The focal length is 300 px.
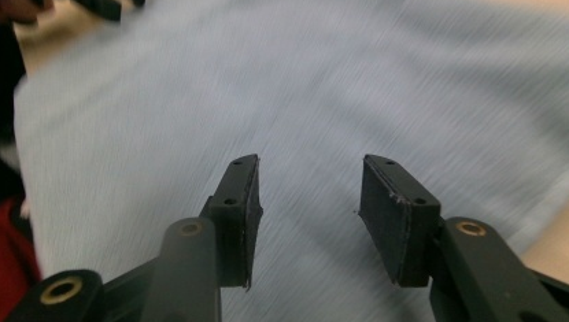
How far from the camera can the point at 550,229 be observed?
11.8 cm

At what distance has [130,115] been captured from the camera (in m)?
0.215

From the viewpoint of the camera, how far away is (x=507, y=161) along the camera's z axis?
0.441ft

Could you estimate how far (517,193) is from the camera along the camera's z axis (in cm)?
12.7

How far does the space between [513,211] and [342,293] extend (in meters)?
0.080

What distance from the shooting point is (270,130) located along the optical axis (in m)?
0.178

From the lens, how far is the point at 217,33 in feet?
0.784

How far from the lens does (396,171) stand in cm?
8.8

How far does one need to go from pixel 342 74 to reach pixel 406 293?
126 mm

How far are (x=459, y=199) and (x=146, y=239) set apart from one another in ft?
0.522

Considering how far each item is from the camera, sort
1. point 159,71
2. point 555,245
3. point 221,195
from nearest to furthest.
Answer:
point 221,195 → point 555,245 → point 159,71

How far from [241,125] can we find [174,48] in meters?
0.111

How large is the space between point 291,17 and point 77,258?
0.212 m

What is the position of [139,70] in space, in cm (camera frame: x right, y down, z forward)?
(-11.8, -7.3, 24.0)

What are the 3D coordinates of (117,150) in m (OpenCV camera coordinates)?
(-0.113, -0.007, 0.201)

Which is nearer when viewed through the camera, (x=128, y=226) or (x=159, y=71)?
(x=128, y=226)

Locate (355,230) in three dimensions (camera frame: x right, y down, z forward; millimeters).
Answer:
(33, 32, 137)

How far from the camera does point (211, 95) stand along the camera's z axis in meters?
0.206

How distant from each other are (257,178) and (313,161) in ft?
0.214

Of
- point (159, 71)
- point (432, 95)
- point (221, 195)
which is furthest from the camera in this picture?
point (159, 71)

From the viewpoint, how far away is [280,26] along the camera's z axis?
8.80 inches

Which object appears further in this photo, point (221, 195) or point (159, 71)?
point (159, 71)
